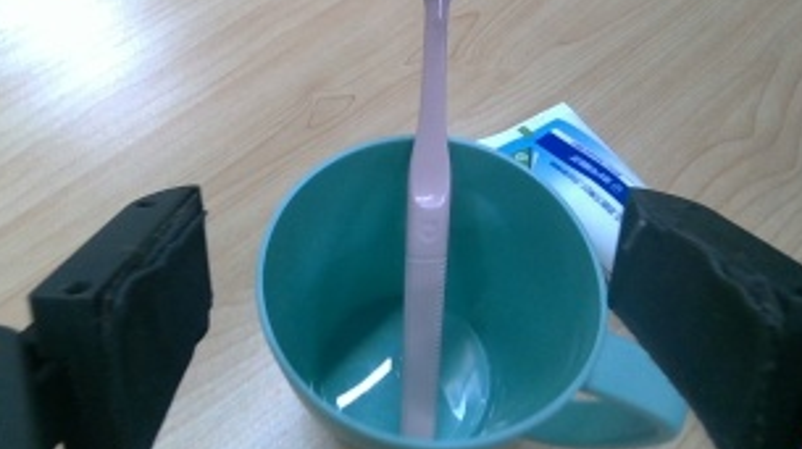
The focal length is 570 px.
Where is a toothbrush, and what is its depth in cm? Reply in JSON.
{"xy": [427, 179], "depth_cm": 16.0}
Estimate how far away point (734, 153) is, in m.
0.292
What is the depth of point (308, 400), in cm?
13.0
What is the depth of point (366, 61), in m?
0.318
